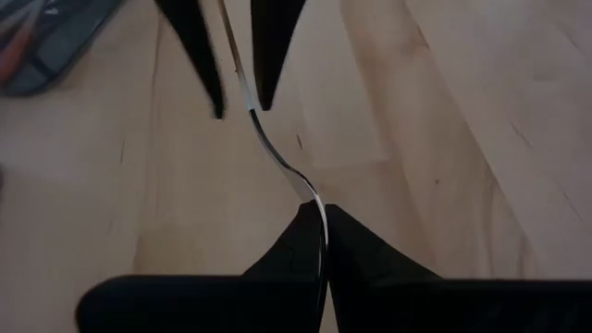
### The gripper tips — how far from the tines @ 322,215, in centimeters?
1.6 cm

